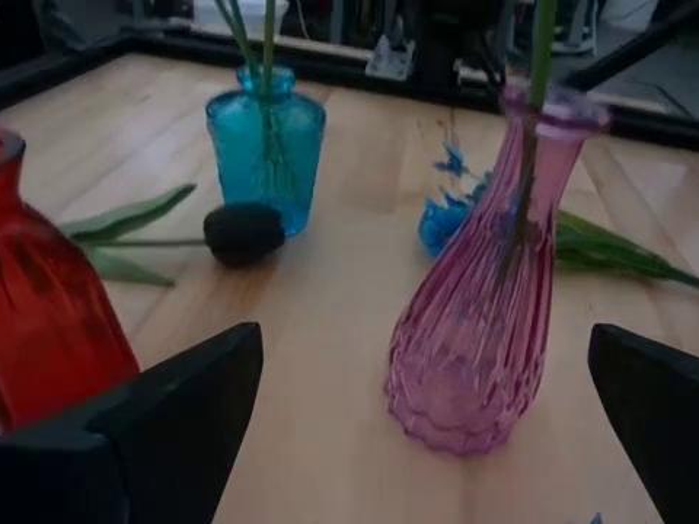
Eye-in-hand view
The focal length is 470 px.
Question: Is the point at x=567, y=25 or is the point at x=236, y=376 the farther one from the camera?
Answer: the point at x=567, y=25

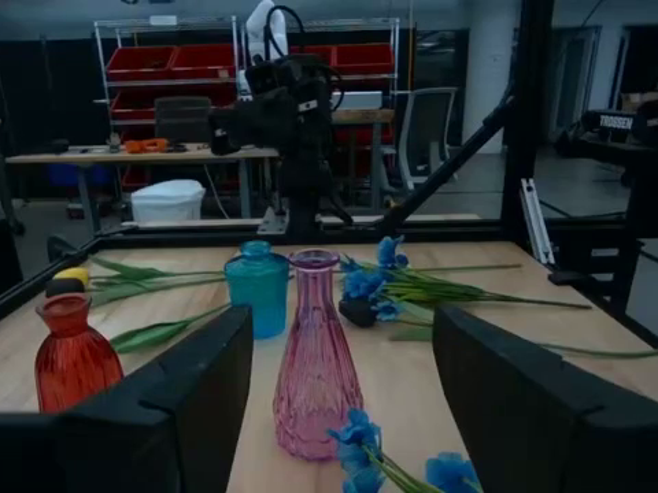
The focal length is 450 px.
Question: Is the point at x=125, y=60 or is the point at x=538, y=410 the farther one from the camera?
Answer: the point at x=125, y=60

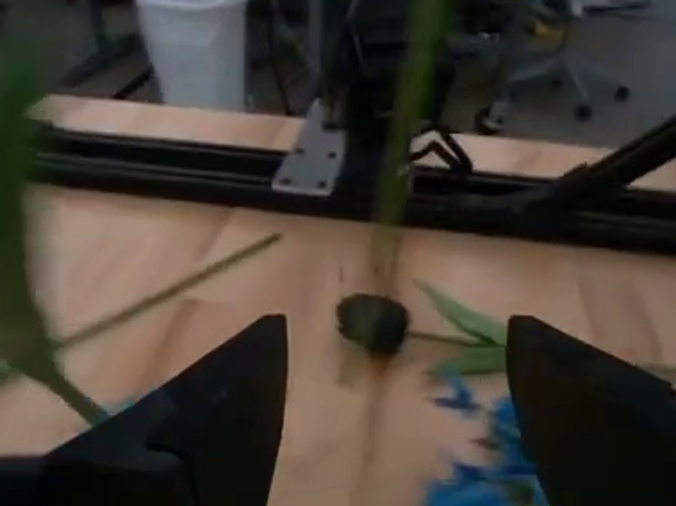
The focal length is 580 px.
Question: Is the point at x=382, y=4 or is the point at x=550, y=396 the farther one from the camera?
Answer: the point at x=382, y=4

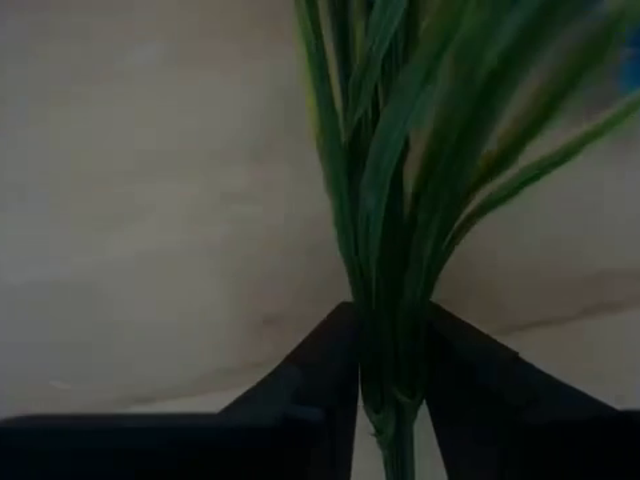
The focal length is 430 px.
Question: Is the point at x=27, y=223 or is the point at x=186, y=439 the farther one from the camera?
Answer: the point at x=27, y=223

